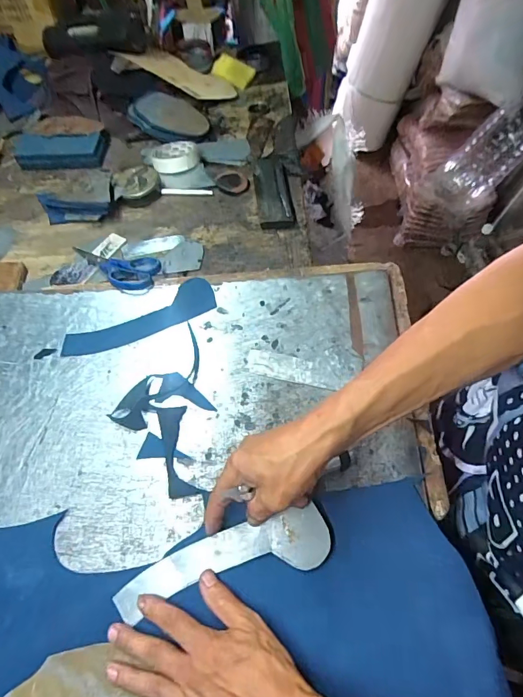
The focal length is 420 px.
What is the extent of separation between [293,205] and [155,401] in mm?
391

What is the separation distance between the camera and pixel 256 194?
0.688m

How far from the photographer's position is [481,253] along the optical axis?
5.255 ft

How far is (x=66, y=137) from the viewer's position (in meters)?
0.776

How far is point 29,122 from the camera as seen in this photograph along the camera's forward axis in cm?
82.8

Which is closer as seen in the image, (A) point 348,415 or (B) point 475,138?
(A) point 348,415

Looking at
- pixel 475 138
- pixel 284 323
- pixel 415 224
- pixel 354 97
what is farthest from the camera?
pixel 354 97

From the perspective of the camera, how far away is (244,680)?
32.3cm

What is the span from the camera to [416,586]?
0.384 meters

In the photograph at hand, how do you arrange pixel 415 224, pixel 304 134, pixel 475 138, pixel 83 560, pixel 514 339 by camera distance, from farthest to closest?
pixel 415 224, pixel 475 138, pixel 304 134, pixel 83 560, pixel 514 339

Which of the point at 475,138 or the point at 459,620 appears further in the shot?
the point at 475,138

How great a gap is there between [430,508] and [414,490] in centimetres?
2.3

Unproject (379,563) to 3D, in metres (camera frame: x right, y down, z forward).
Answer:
(0.111, 0.202, 0.397)

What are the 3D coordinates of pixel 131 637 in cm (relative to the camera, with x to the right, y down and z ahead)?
(-11.4, 25.2, 36.9)

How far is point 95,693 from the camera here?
36.0 centimetres

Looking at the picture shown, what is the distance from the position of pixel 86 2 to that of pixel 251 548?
1.243m

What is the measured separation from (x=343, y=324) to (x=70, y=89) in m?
0.734

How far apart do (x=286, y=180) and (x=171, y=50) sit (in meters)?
0.474

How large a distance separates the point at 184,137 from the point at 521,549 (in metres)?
0.812

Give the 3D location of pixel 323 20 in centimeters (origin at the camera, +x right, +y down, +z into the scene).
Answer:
(16.2, -85.4, 107.2)

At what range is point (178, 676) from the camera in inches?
13.46

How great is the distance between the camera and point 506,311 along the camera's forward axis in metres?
0.326

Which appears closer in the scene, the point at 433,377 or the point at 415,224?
the point at 433,377
